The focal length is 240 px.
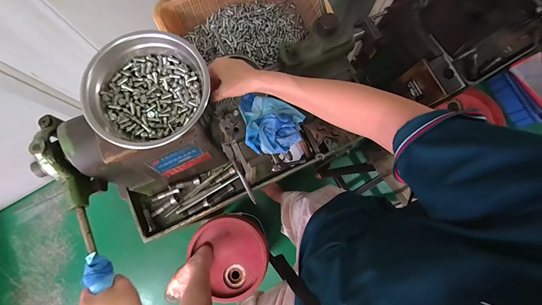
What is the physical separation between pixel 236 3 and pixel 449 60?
2.095 feet

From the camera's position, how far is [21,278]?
1.237m

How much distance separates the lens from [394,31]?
0.792m

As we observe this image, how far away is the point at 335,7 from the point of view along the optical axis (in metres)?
1.293

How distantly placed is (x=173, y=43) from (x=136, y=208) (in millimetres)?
452

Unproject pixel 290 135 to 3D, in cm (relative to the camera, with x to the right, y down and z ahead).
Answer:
(3.7, -3.1, 44.4)

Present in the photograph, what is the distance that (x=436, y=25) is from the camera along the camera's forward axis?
0.771 meters

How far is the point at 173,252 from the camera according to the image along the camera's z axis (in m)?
1.371

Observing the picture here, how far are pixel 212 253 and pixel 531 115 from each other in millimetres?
1776

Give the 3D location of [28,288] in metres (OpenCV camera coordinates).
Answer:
(-1.241, 0.693, 1.223)

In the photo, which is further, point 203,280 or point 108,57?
point 203,280

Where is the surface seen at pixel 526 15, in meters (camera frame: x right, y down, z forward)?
(0.586, -0.313, 0.548)

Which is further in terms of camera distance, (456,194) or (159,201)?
(159,201)

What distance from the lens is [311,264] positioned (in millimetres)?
423

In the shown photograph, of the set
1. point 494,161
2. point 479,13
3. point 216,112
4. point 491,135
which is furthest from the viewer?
point 479,13

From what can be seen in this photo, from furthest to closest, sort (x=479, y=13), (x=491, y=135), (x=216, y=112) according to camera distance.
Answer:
(x=479, y=13) > (x=216, y=112) > (x=491, y=135)

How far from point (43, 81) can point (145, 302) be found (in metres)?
1.130

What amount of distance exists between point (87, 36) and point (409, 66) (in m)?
1.000

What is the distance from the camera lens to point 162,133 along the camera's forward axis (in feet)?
1.173

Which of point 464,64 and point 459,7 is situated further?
point 464,64

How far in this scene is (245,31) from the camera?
0.649 meters

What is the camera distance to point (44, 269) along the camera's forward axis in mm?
1245

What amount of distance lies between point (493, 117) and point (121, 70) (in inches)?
55.09
